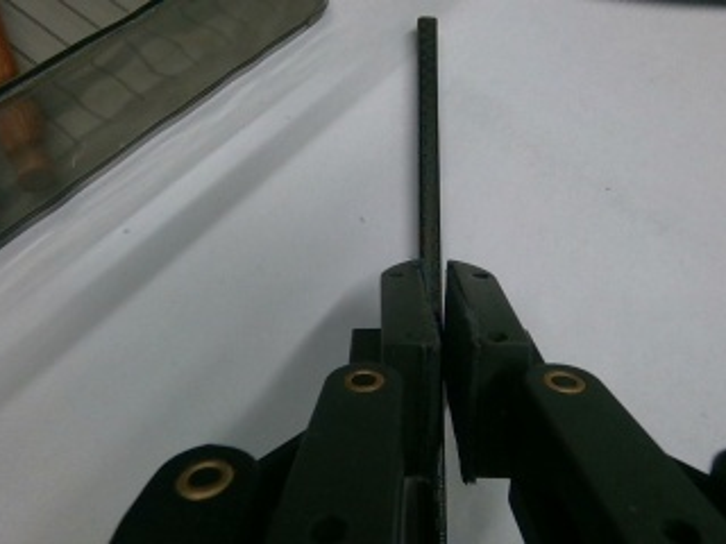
farther item, the spot at pixel (257, 107) vs the spot at pixel (448, 250): the spot at pixel (257, 107)
distance from camera to the spot at pixel (368, 313): 0.114 metres
farther object (the spot at pixel (586, 230) | the spot at pixel (87, 386)): the spot at pixel (586, 230)
3D dist the spot at pixel (257, 107) to the spot at pixel (87, 386): 0.084 metres
dist the spot at pixel (586, 230) to the spot at pixel (448, 250): 0.041 metres
the spot at pixel (681, 293) depth from viewpoint: 0.122 metres
the spot at pixel (345, 184) depth from viewpoint: 0.131 metres
